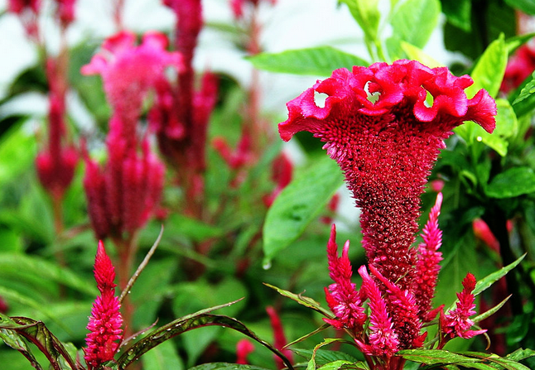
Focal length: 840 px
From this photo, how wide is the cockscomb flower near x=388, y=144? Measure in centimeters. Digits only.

9.9

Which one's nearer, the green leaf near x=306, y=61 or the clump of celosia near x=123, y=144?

green leaf

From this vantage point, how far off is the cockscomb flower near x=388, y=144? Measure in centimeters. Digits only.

39.3

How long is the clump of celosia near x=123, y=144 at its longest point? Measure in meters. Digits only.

0.170

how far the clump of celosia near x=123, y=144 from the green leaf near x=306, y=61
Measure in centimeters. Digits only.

22.5

